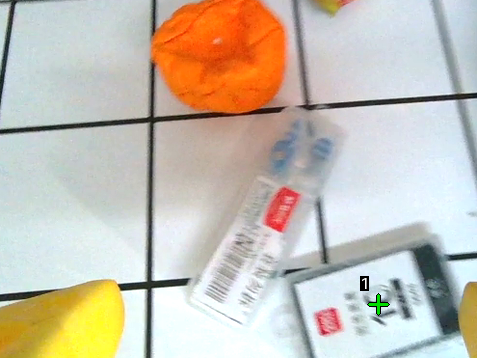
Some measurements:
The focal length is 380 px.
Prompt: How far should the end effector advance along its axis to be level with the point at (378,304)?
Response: Roughly 0.081 m ahead of the tips.

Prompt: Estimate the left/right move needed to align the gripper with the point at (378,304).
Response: It comes to 0.049 m to the right.

